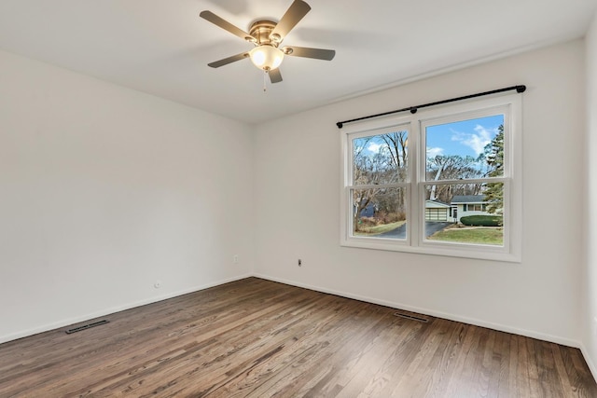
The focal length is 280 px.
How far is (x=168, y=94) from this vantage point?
3646 mm

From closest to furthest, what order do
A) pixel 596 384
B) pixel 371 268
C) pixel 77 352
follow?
pixel 596 384
pixel 77 352
pixel 371 268

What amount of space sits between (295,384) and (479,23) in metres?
3.05

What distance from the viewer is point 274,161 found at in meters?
4.70

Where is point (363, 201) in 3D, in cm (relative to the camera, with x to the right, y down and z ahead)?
(88, 4, 384)

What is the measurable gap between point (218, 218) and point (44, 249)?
6.81 feet

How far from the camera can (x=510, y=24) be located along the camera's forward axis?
7.39 ft

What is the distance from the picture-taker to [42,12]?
2086 millimetres

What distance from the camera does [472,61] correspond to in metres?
2.81

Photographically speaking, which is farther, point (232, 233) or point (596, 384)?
point (232, 233)

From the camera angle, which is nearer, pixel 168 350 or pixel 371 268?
pixel 168 350

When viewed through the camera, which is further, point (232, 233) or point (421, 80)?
point (232, 233)

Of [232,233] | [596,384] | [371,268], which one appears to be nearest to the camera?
[596,384]

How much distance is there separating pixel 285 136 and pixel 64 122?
9.02 ft

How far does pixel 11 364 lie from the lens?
7.28ft

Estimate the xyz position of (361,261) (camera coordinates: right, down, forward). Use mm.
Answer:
(818, 812, 3691)

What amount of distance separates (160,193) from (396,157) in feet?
10.1

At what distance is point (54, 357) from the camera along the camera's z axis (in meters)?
2.33

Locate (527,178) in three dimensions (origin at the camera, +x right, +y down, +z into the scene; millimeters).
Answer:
(2123, -190, 2635)

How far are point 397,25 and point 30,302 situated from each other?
413 cm

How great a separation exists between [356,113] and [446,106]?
1.09 meters

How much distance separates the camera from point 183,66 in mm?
2898

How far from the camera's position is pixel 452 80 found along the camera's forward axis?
303cm
